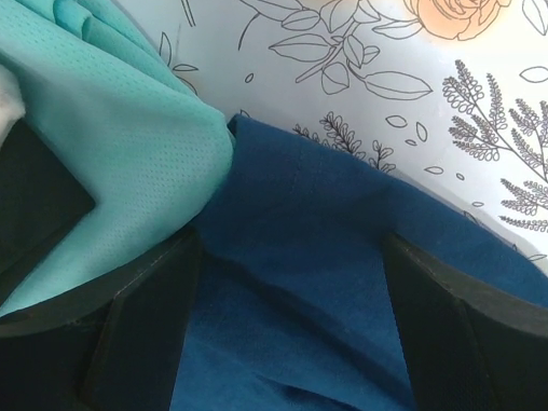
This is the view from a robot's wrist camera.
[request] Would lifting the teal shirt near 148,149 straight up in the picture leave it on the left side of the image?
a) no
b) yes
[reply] b
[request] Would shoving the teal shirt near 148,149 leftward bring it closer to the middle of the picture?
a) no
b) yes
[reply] a
